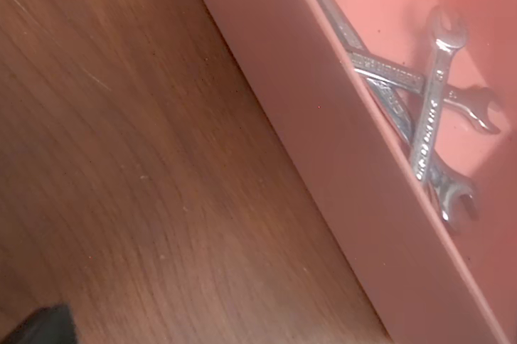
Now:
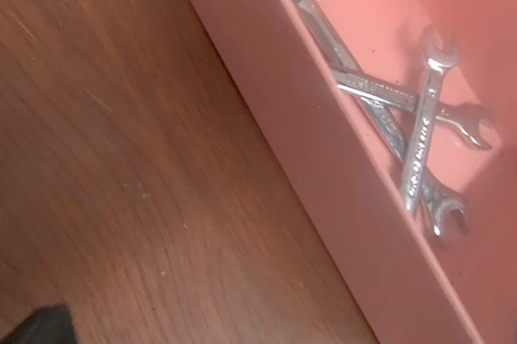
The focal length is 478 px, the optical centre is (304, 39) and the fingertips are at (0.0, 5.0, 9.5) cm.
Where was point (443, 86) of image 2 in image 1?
[451, 68]
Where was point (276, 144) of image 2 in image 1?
[279, 125]
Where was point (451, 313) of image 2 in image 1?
[466, 295]
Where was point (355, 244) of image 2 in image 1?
[363, 227]
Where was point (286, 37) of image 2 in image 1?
[293, 7]
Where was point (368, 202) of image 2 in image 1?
[378, 184]
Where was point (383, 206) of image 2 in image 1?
[395, 187]
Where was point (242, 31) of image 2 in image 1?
[245, 5]
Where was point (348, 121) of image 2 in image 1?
[359, 98]
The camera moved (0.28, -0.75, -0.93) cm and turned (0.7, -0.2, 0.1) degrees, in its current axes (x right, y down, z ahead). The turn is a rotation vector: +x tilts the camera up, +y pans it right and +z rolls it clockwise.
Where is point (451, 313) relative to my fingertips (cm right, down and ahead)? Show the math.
In image 1: (466, 295)
Lens distortion: small
With the camera's turn undone = (466, 295) rotated by (-0.7, 0.2, -0.1) degrees = (469, 303)
Disparity in x = 469 - 451 = 18 px
Pixels from centre = 469 - 304 = 165 px
Depth = (focal length * move right - pixels from centre * move ahead) / disparity = (478 * 0.28 - 165 * (-0.93)) / 18 = (133.84 - (-153.45)) / 18 = 287.29 / 18 = 16.0 cm
Right of the camera: about 4.9 cm
Down from the camera: about 8.6 cm
Offset = (right, down, depth) - fingertips = (4.9, 8.6, 16.0) - (0.0, 5.0, 9.5) = (4.9, 3.6, 6.5) cm
Is that point where the fingertips would close? no
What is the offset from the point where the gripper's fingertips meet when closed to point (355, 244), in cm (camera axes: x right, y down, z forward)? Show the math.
In image 1: (363, 227)
Lens distortion: small
With the camera's turn undone = (363, 227) rotated by (-0.7, 0.2, -0.1) degrees = (365, 234)
Disparity in x = 365 - 355 = 10 px
Pixels from centre = 365 - 304 = 61 px
Depth = (focal length * move right - pixels from centre * move ahead) / disparity = (478 * 0.28 - 61 * (-0.93)) / 10 = (133.84 - (-56.73)) / 10 = 190.57 / 10 = 19.1 cm
Right of the camera: about 2.0 cm
Down from the camera: about 7.7 cm
Offset = (right, down, depth) - fingertips = (2.0, 7.7, 19.1) - (0.0, 5.0, 9.5) = (2.0, 2.7, 9.6) cm
Is that point where the fingertips would close? no
